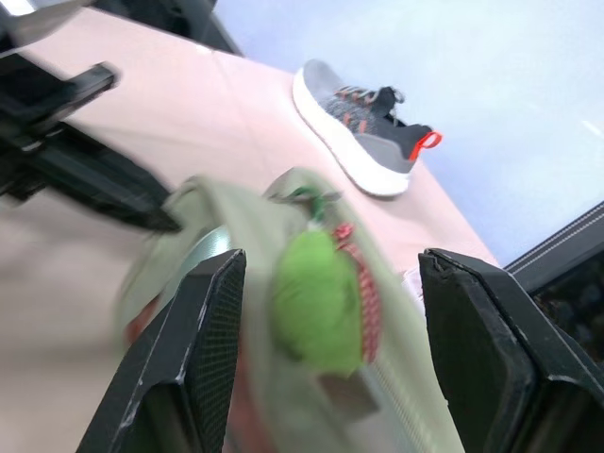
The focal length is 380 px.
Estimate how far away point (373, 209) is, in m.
0.495
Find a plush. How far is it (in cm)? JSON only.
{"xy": [316, 296], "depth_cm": 13.1}
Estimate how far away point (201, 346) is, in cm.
6.6
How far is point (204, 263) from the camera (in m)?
0.088
